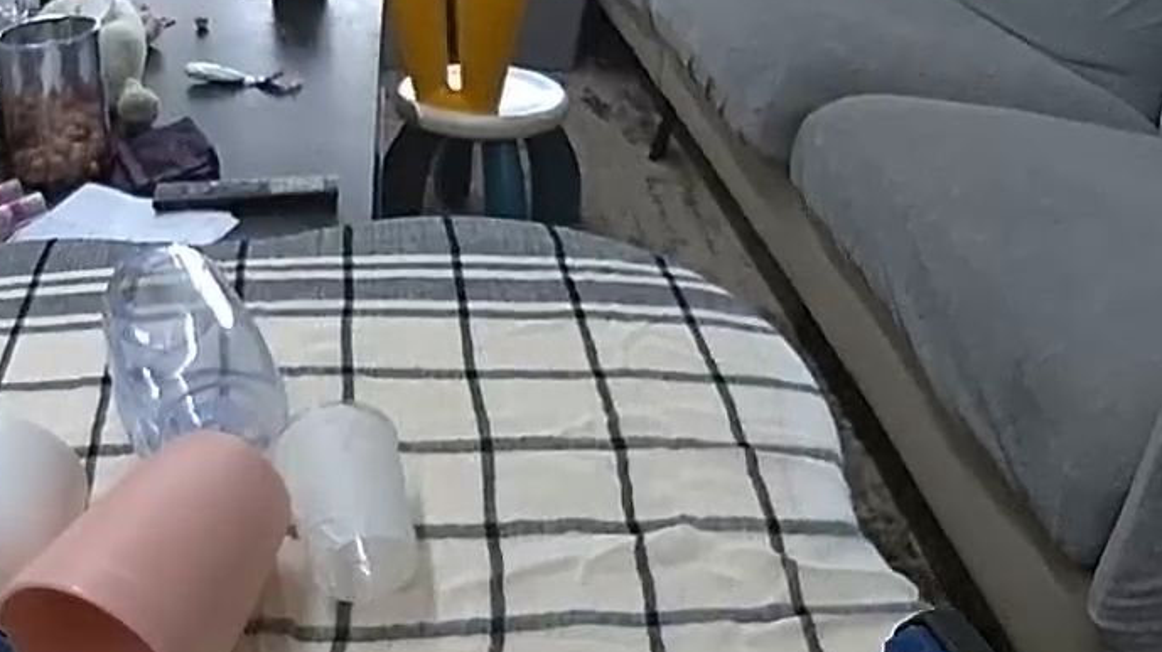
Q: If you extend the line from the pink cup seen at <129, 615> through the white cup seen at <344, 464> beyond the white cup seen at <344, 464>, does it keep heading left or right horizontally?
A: right
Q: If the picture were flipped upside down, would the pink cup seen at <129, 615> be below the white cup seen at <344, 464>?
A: no
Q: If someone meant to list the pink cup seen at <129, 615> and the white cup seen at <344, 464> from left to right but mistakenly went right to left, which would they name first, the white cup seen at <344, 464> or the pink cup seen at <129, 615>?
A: the white cup
